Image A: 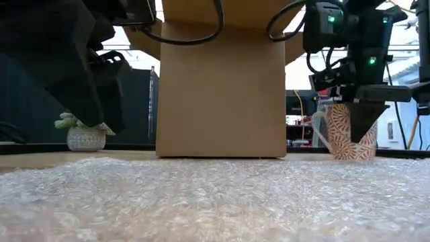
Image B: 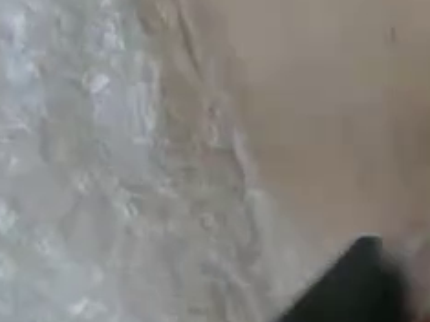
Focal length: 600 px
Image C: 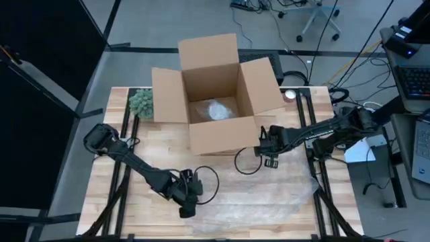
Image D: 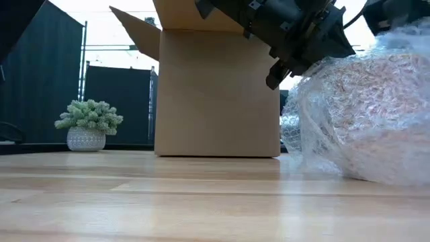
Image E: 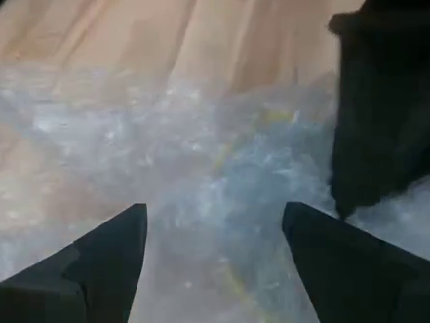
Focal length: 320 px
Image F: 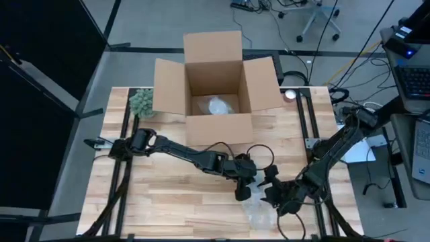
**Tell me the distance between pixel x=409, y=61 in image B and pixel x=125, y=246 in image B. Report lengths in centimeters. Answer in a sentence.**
From pixel x=409, y=61 in image B to pixel x=125, y=246 in image B it is 7.8 cm.

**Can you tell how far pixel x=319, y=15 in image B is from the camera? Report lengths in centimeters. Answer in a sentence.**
The z-distance from the camera to pixel x=319, y=15 in image B is 13.0 cm.

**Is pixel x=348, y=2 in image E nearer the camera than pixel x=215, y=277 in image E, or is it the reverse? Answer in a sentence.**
Looking at pixel x=348, y=2 in image E and pixel x=215, y=277 in image E, what sits nearer the lens is pixel x=215, y=277 in image E.

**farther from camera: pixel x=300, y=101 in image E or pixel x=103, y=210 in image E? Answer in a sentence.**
Ranking pixel x=300, y=101 in image E and pixel x=103, y=210 in image E by depth, the farther comes out as pixel x=300, y=101 in image E.

